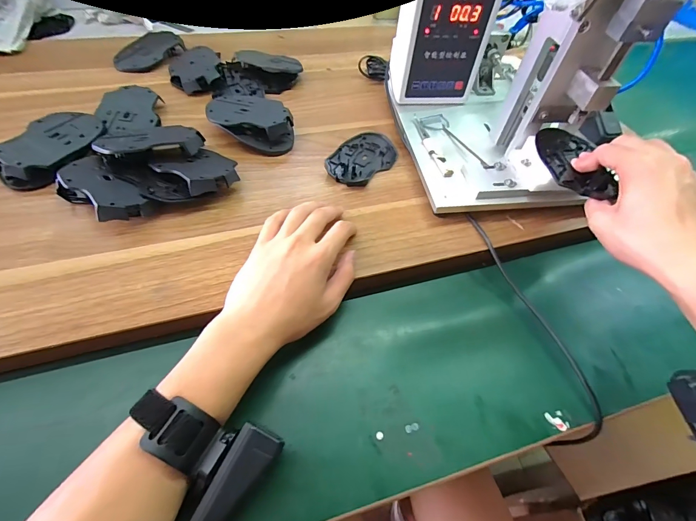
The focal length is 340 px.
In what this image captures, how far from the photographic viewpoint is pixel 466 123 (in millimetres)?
490

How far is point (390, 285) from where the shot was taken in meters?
0.352

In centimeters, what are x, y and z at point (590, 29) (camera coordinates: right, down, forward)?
(22.3, -21.3, 31.5)

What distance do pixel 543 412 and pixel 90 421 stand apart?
1.625 feet

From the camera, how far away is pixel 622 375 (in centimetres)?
33.5

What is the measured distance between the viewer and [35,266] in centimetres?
32.4

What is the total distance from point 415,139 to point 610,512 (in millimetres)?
736

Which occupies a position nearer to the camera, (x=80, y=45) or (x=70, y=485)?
(x=70, y=485)

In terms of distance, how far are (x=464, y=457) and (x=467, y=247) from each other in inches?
7.96

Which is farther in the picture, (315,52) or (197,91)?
(315,52)

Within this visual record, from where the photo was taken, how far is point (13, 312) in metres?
0.299

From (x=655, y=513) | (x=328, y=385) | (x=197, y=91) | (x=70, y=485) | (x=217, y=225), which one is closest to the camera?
(x=70, y=485)

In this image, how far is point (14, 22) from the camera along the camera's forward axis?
58.7cm

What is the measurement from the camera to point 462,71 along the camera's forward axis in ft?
1.534

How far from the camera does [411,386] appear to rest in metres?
0.313

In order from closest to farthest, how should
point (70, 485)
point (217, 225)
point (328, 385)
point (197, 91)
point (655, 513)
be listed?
point (70, 485), point (328, 385), point (217, 225), point (197, 91), point (655, 513)

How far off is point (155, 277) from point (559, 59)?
45.2 centimetres

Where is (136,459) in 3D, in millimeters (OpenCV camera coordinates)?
(-133, 125, 214)

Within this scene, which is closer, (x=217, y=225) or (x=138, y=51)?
(x=217, y=225)

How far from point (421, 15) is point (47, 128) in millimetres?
467

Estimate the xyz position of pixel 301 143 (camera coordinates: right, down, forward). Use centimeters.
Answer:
(-6.4, -16.1, 47.1)

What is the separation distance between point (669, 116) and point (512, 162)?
1050 mm

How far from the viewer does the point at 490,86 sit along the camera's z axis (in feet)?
1.738
